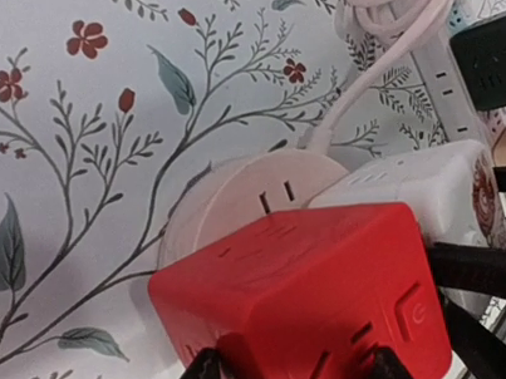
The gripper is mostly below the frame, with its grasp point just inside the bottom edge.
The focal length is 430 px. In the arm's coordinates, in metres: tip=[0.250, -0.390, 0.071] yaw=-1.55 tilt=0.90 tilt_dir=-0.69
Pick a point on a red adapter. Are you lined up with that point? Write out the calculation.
Red adapter: pixel (295, 295)
Going straight down, the gripper lands at: (294, 369)
Gap right in the image ≈ -0.008 m
Gap up in the image ≈ 0.020 m
Image right, in the arm's axes = (cos(yaw), sin(yaw)) = (cos(-1.55), sin(-1.55)) = (0.021, -1.000)
Image up, in the arm's axes = (-sin(yaw), cos(yaw)) = (1.000, 0.021)
Move = gap right * image right + gap up * image up = -0.008 * (0.021, -1.000) + 0.020 * (1.000, 0.021) = (0.020, 0.008) m
Target = tip + move = (0.250, -0.390) + (0.020, 0.008) = (0.270, -0.382) m
Length of the move = sqrt(0.020^2 + 0.008^2) = 0.022 m
Lined up (within 0.02 m)? 0.022 >= 0.02, so no
